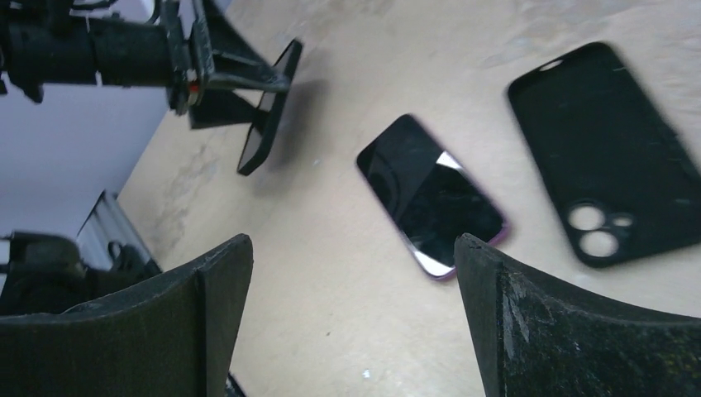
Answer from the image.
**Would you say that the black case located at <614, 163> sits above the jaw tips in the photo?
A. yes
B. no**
A

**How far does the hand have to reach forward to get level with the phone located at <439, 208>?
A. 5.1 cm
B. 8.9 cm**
B

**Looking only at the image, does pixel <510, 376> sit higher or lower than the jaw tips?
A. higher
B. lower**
B

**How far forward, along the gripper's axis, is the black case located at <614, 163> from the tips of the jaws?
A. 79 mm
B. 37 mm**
A

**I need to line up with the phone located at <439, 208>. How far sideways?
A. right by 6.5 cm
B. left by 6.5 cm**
A

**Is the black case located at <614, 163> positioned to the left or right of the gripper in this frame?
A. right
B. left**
A

